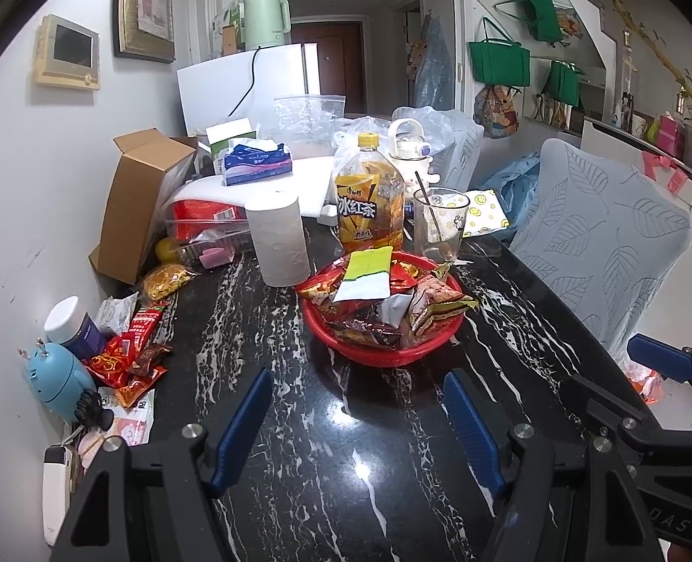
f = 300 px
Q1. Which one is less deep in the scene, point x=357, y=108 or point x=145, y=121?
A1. point x=145, y=121

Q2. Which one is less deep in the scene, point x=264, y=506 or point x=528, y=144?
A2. point x=264, y=506

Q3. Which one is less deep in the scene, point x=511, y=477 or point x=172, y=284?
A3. point x=511, y=477

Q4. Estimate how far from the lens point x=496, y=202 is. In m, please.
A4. 0.509

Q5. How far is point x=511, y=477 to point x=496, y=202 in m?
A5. 0.554

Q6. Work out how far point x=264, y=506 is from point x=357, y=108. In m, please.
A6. 4.086

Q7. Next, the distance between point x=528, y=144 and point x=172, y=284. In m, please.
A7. 2.356

